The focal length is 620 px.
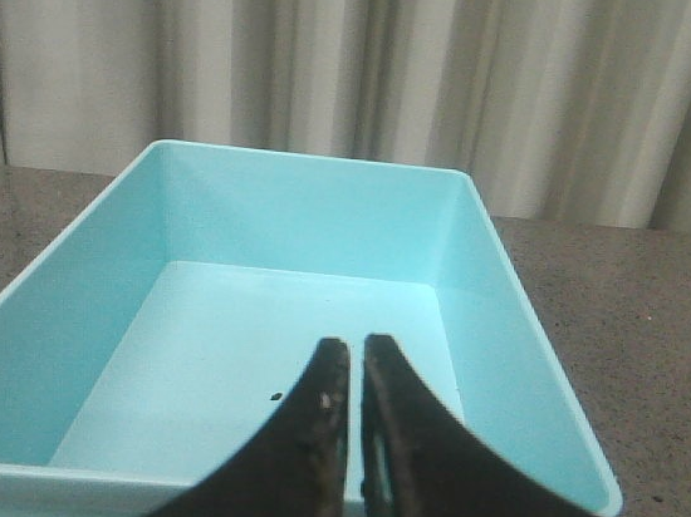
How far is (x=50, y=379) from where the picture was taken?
0.30 meters

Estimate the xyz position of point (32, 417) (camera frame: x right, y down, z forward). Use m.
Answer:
(-0.142, 0.072, 0.289)

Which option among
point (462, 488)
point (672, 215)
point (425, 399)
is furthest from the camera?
point (672, 215)

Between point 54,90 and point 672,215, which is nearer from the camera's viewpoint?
point 54,90

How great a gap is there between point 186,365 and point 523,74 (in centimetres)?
44.7

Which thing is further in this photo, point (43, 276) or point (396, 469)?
point (43, 276)

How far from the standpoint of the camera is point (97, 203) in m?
0.35

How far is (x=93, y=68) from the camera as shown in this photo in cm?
59.5

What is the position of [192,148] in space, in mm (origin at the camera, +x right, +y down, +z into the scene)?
(-113, -82, 459)

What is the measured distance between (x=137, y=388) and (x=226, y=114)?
33.5 centimetres

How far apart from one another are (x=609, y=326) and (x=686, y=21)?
321 mm

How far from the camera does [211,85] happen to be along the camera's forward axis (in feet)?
2.01

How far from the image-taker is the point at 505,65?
0.64 m

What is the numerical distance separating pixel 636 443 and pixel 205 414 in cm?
25.5

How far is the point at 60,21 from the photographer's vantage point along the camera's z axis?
57.6 cm

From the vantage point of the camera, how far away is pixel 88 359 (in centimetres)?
35.0

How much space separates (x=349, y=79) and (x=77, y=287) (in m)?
0.38

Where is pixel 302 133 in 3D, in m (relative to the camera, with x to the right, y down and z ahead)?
(-0.046, -0.134, 0.657)

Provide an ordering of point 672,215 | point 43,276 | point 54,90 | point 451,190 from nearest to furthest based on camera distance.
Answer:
point 43,276 < point 451,190 < point 54,90 < point 672,215

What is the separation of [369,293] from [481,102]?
0.952 ft

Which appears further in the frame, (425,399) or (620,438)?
(620,438)

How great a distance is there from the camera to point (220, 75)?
0.60 m

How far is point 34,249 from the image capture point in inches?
19.46
